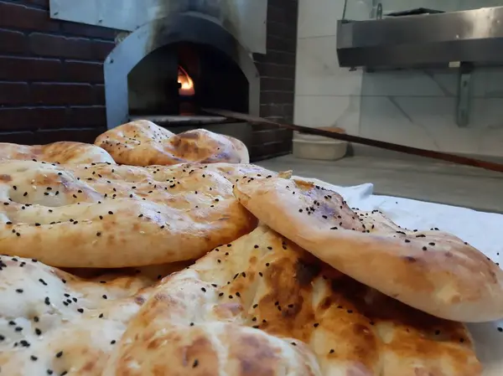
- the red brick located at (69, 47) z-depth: 2.542 meters
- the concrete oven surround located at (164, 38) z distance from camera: 2.840 meters
